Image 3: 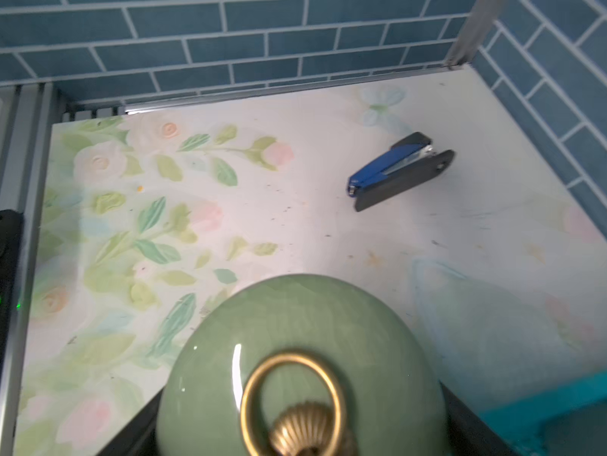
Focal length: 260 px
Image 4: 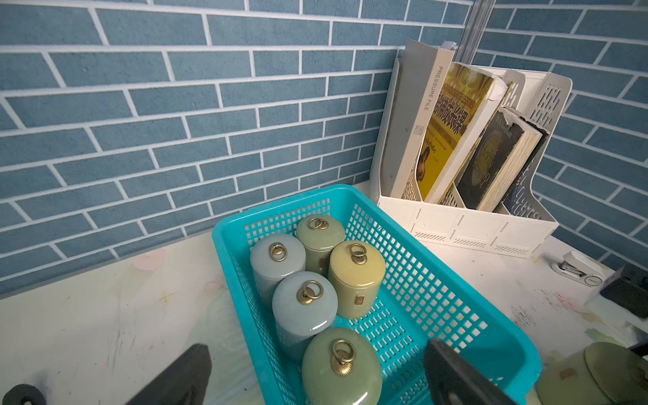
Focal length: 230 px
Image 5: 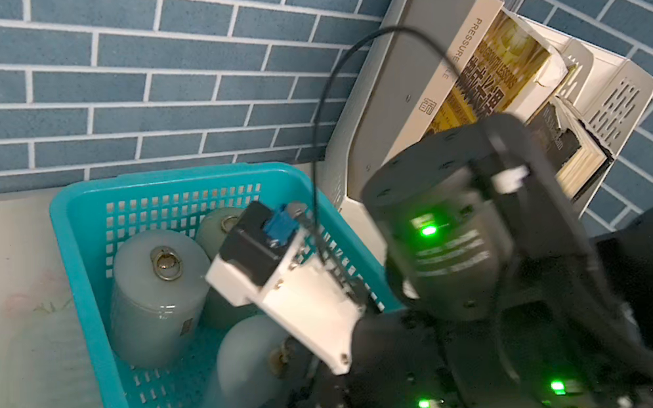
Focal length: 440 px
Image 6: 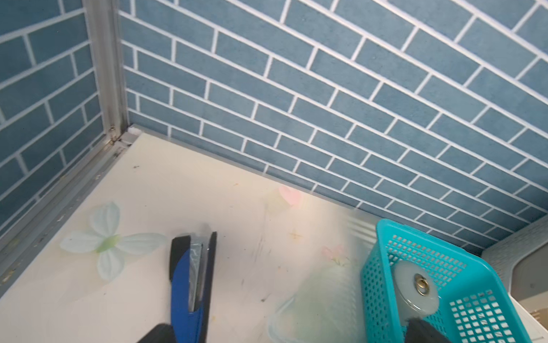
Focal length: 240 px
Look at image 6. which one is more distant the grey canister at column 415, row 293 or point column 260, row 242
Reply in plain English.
It would be point column 260, row 242.
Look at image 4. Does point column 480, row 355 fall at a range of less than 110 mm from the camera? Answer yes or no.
No
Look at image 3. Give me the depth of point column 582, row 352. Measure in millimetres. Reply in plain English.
It's about 306 mm away.
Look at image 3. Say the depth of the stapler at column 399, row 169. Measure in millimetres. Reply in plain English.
Looks like 342 mm.
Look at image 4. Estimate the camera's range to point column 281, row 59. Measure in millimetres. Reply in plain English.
Roughly 398 mm.
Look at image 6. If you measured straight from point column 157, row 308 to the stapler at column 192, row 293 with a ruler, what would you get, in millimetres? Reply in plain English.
Best guess: 48 mm.
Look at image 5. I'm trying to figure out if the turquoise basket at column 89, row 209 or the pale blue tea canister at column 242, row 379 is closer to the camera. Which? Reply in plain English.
Pretty sure it's the pale blue tea canister.
